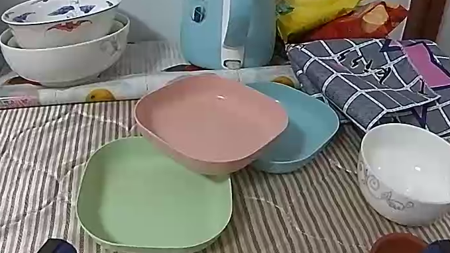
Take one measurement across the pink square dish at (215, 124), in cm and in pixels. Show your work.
Real size ≈ 13.7 cm
Opposite edges: (150, 93), (262, 149)
Size in the image = √((262 - 150)² + (149 - 93)²) = 125 px
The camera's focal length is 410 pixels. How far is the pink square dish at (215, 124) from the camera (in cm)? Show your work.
Distance = focal length · real size / size in the image = 410 · 13.7 / 125 = 44.9 cm
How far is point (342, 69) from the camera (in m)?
0.53
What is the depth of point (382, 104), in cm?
46.0
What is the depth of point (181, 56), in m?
0.64
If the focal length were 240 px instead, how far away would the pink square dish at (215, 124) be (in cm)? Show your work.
Distance = focal length · real size / size in the image = 240 · 13.7 / 125 = 26.3 cm
